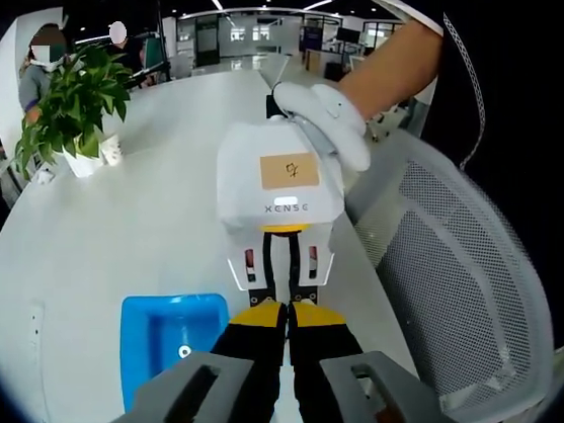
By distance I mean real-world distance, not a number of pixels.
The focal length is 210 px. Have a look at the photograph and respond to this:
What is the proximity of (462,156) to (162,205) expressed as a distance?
471mm

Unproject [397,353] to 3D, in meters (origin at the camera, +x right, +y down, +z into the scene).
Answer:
(0.137, 0.172, 0.188)

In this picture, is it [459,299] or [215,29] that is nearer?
[459,299]

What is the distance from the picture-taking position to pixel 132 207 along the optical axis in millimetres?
336

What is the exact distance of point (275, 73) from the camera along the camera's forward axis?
0.943 m

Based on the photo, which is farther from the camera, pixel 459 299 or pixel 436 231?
pixel 436 231

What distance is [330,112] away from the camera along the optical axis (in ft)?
0.297

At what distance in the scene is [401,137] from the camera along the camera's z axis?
0.264 meters

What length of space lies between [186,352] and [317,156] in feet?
0.779

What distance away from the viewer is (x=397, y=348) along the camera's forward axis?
0.631 ft

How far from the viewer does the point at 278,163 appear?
93mm

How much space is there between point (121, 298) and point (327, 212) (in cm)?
30.0

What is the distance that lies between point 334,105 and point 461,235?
0.237 meters

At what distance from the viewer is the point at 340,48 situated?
355.3cm

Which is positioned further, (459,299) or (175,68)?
(175,68)

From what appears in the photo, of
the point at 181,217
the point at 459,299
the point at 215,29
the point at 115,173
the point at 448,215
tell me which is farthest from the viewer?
the point at 215,29

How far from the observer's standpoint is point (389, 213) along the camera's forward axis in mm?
306

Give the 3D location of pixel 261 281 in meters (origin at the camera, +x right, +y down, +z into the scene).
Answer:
(-0.016, 0.056, 0.163)

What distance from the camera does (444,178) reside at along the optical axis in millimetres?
221

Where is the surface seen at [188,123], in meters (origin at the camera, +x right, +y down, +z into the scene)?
(-0.298, -0.277, 0.597)

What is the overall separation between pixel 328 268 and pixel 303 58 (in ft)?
18.632

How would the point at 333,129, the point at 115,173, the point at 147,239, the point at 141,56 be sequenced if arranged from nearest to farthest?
the point at 333,129, the point at 147,239, the point at 115,173, the point at 141,56

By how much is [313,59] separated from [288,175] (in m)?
4.993
